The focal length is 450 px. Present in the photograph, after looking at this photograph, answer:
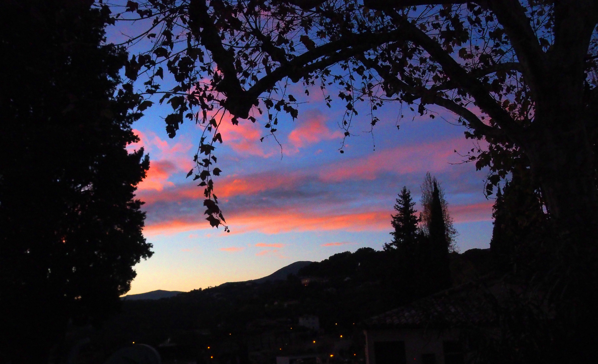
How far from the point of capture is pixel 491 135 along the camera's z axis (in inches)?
203

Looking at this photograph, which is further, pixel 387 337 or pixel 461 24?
pixel 387 337

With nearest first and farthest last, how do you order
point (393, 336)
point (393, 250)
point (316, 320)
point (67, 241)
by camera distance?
point (67, 241), point (393, 336), point (316, 320), point (393, 250)

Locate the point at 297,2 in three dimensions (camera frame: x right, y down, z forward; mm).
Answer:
(-21, -2054, 5113)

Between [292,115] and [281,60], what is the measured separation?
3.92 ft

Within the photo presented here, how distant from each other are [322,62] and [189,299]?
31.8 m

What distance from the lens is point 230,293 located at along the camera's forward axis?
1542 inches

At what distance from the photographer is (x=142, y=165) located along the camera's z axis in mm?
15922

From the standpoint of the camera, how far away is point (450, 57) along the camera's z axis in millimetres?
4934

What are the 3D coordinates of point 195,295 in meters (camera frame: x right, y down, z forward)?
(-8.28, 9.12, 35.75)

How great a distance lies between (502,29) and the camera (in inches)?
269

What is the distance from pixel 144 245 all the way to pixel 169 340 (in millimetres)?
9126

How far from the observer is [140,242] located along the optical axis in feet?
54.4

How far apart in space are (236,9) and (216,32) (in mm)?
1603

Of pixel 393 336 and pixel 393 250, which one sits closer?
pixel 393 336

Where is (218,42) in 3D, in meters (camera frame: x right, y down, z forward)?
(-0.89, -1.54, 4.91)

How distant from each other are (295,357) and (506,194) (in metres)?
15.8

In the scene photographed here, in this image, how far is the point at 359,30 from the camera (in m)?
7.07

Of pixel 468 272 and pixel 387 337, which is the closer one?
pixel 468 272

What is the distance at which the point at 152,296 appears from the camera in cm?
3638

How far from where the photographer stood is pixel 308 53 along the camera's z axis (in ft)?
17.2

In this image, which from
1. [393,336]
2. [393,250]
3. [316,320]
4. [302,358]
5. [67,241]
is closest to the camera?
[67,241]

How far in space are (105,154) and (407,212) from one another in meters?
31.1
